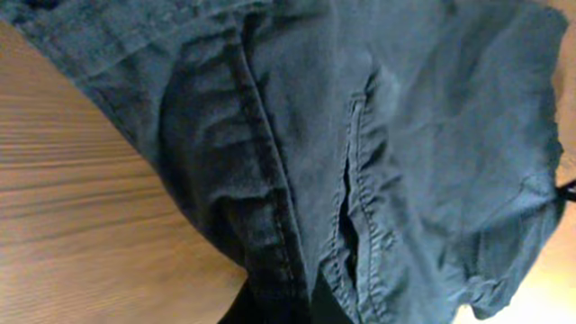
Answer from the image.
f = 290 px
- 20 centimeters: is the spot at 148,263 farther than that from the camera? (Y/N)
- N
